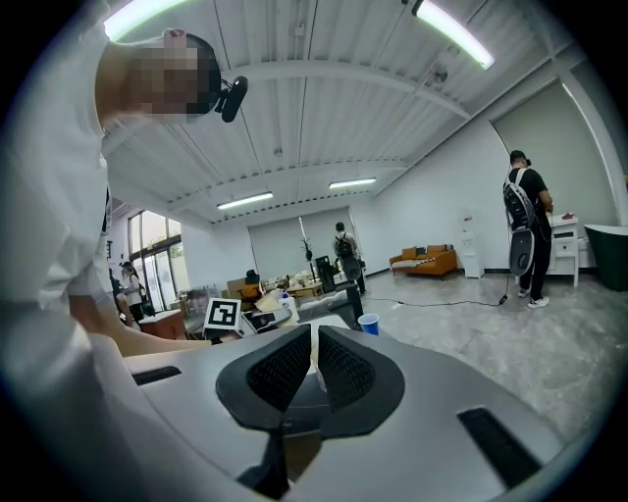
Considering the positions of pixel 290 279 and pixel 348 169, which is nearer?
pixel 348 169

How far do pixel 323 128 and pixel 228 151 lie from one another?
4.750 feet

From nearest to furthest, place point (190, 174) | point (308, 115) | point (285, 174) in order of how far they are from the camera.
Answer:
point (308, 115)
point (190, 174)
point (285, 174)

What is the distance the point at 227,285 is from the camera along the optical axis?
4.194 meters

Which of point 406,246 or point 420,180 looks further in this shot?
point 406,246

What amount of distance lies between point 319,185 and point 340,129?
1875 mm

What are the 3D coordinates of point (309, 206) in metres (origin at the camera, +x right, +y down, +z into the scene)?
(-0.195, -1.524, 4.726)

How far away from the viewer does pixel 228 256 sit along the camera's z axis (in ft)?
13.967

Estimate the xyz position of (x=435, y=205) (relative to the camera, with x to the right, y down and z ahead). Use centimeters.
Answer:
(276.1, -109.6, 279.0)

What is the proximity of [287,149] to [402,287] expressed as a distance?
3.466 metres

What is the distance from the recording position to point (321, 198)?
15.489ft

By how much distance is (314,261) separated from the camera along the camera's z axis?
15.710 ft

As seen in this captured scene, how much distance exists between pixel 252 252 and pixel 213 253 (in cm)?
130.9

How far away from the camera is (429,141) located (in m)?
2.233

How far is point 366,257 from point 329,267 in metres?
1.450

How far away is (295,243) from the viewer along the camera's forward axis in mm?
4785

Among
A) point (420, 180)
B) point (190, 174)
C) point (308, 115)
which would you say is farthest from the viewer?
point (420, 180)

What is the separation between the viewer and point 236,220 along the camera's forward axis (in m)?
4.347

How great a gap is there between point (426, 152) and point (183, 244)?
728.1 centimetres

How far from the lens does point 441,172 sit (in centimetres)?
238.9

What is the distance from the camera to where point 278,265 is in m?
4.675

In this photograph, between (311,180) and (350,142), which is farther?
(311,180)

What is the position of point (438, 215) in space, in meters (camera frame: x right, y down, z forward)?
(2.812, -0.864, 2.777)
